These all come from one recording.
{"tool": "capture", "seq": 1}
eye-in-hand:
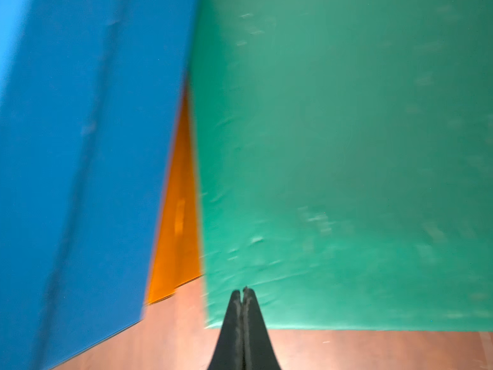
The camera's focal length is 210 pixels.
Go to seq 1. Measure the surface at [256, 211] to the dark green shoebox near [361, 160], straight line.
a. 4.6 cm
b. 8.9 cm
b

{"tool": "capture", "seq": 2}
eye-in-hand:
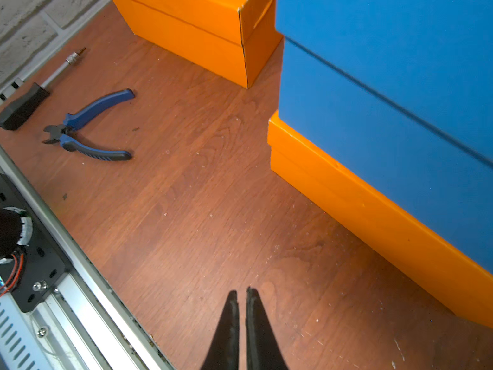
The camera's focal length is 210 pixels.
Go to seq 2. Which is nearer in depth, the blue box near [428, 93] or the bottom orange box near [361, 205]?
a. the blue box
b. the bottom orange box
a

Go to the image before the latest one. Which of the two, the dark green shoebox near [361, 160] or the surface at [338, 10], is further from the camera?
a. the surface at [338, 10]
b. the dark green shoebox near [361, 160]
a

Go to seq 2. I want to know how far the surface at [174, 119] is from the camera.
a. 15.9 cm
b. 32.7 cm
b

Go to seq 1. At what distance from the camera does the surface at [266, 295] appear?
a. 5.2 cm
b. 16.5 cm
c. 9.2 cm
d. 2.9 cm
b

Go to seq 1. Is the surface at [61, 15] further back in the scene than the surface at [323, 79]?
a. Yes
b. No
b

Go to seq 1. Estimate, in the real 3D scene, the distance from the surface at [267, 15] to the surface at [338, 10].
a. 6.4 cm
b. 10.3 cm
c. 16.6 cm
a

